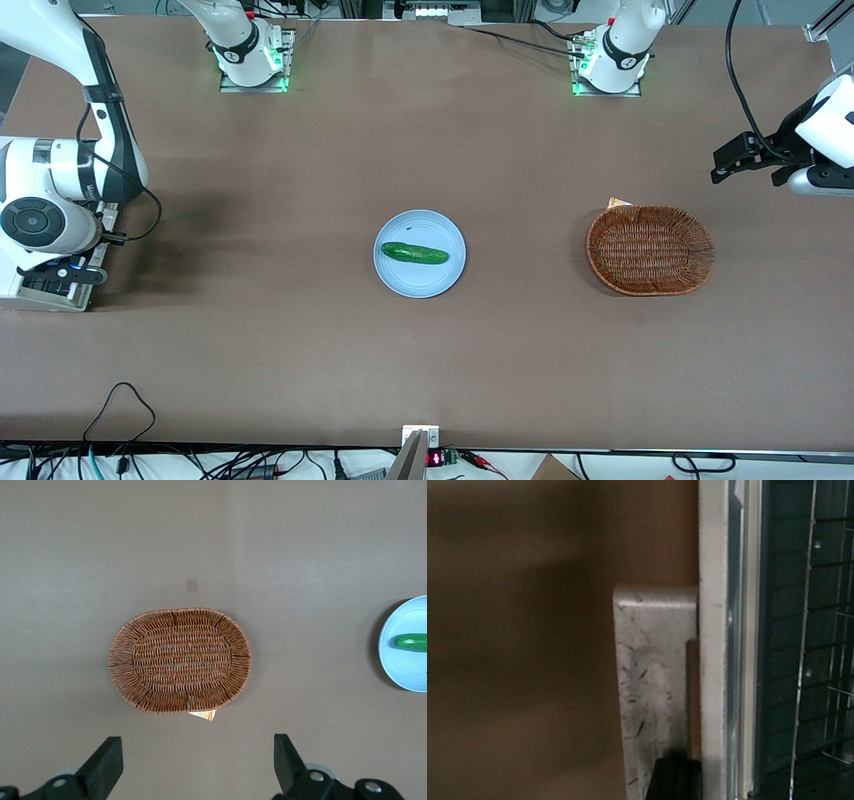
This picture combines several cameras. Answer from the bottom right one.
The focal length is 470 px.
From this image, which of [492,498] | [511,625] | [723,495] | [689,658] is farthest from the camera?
[511,625]

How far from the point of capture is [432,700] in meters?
0.29

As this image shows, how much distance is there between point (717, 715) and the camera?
135mm

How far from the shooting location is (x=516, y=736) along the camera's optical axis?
12.27 inches

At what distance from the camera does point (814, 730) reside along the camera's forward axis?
35.9 centimetres

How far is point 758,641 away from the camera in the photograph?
301 mm

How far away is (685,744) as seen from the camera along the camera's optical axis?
0.15 metres

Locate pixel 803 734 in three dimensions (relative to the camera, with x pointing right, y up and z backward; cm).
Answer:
(12.8, -7.5, -35.7)

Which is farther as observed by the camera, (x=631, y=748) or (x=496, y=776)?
(x=496, y=776)

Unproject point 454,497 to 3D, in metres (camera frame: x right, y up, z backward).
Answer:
(-0.094, 0.074, -0.254)

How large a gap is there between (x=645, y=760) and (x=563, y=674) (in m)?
0.16

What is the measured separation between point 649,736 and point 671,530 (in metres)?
0.18

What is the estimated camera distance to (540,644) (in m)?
0.30

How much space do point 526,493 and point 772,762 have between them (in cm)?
25.2

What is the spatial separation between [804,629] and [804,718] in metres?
0.08

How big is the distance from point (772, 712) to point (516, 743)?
17.3 centimetres

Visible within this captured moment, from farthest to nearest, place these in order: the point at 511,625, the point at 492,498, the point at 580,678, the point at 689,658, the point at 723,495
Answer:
the point at 580,678 > the point at 511,625 > the point at 492,498 > the point at 689,658 > the point at 723,495

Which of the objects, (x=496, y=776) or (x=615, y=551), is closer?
(x=615, y=551)

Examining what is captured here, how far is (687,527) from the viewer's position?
301mm

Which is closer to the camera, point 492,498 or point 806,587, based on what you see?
point 492,498

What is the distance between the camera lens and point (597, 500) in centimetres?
27.7

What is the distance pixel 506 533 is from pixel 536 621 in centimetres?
5.4

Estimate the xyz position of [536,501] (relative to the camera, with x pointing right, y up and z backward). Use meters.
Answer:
(-0.057, 0.077, -0.266)
